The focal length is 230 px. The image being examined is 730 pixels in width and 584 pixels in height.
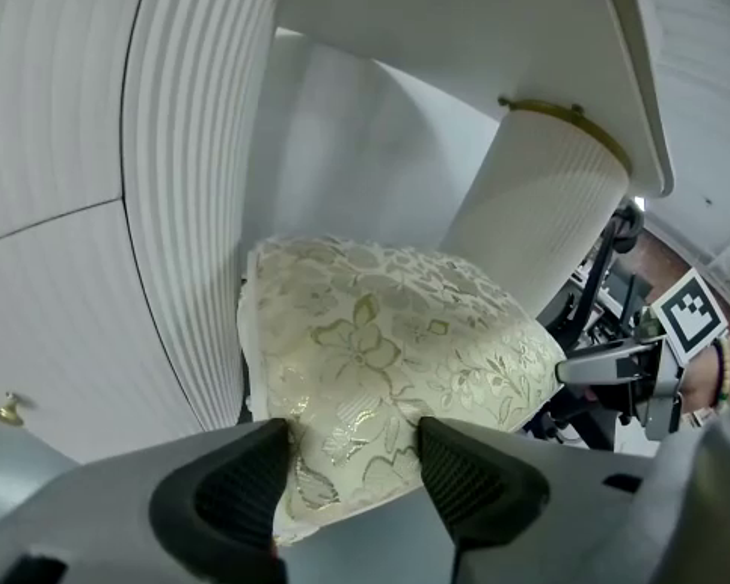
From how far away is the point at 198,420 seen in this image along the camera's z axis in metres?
0.231

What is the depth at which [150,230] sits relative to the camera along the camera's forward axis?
0.102m

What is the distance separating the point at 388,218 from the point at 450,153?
269 mm

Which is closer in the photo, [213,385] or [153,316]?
[153,316]

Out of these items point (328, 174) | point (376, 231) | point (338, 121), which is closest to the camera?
point (338, 121)

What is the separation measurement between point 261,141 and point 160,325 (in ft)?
1.560

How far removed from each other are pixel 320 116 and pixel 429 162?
12.81 inches

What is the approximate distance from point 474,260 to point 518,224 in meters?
0.105

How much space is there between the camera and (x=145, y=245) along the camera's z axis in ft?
0.336

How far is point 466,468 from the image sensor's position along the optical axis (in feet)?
0.194

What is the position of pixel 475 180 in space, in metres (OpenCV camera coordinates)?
(0.229, -0.232, 0.427)

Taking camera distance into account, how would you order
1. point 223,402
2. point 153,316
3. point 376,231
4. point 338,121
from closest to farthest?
point 153,316 < point 223,402 < point 338,121 < point 376,231

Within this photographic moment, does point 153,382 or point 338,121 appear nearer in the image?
point 153,382

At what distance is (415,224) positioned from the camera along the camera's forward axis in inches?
29.18

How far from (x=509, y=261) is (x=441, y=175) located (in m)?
0.399

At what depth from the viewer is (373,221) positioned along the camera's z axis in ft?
2.235

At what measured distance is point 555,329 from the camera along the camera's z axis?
765mm

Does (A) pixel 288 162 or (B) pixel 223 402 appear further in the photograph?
(A) pixel 288 162

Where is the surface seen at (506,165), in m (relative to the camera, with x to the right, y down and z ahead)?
(0.256, -0.232, 0.355)

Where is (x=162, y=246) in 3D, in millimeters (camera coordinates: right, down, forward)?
(-132, -32, 118)

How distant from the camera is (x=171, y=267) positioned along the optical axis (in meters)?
0.133

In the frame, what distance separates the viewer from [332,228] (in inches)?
25.69

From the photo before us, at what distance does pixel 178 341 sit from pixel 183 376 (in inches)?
1.87
